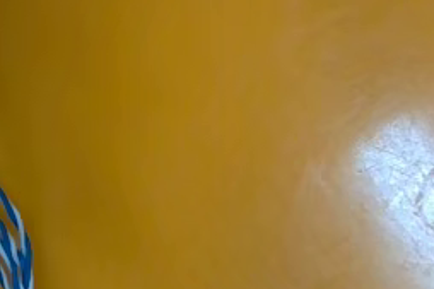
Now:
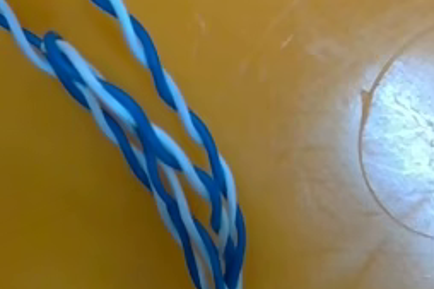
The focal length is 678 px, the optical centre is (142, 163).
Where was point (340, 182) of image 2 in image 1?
out of view
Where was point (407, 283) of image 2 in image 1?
out of view
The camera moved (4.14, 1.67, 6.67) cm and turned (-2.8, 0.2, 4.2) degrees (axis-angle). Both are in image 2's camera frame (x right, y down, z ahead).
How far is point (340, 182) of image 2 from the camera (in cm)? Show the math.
Match in image 1: out of view, so can't triangulate
Depth by eye ~ 9.2 cm
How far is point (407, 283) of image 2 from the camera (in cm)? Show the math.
Match in image 1: out of view, so can't triangulate
Depth by eye ~ 9.8 cm
